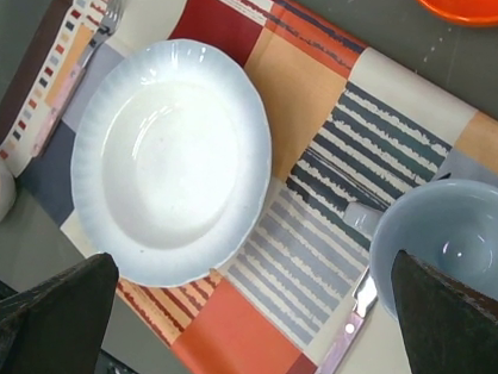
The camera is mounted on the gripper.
1. In the left-right direction, how far is the white plate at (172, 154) from the fingers?
A. left by 80 millimeters
B. right by 80 millimeters
A.
2. Would the white plate remain out ahead of the end effector after it moves 100 millimeters forward?
A. Yes
B. No
A.
3. After going 79 millimeters forward, am I still short of the placemat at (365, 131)?
A. No
B. Yes
B.
4. Does the end effector need a leftward or rightward shift to align with the fork?
A. right
B. left
B.
5. How far away from the fingertips is the knife at (365, 294)?
A. 29 millimeters
B. 217 millimeters
C. 57 millimeters
D. 111 millimeters
B.
